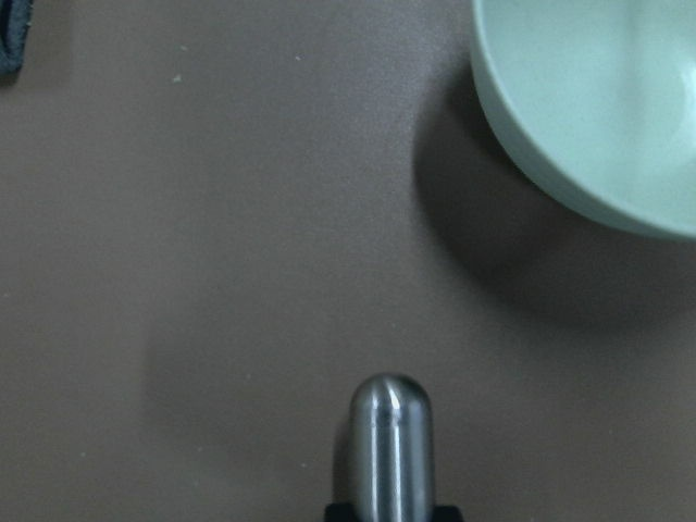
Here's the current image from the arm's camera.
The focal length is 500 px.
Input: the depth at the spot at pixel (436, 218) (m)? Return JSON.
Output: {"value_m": 0.186}
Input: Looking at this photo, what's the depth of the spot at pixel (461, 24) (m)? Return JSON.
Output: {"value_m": 0.197}
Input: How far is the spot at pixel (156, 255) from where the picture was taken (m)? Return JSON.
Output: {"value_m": 0.184}
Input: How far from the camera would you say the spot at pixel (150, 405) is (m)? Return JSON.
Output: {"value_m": 0.176}
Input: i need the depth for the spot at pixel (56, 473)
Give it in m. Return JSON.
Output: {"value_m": 0.173}
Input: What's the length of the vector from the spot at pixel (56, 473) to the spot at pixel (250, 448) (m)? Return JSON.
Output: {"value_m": 0.068}
